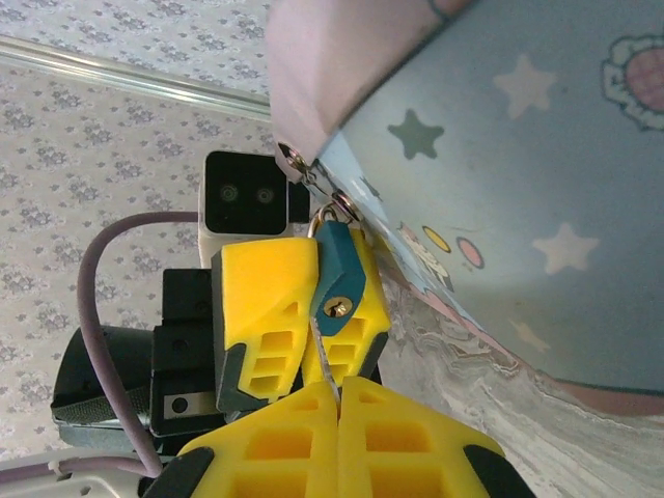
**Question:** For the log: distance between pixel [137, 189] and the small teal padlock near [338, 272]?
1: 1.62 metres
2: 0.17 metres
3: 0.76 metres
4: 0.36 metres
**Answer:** 3

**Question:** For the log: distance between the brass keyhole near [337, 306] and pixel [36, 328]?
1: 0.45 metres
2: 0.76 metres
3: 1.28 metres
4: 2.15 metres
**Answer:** 2

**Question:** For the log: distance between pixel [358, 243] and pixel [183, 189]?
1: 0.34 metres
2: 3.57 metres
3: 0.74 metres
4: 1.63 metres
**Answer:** 3

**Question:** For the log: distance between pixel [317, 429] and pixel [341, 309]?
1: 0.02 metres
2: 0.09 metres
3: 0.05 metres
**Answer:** 3

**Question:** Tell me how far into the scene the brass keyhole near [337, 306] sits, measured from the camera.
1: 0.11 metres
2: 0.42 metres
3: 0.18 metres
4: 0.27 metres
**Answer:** 1

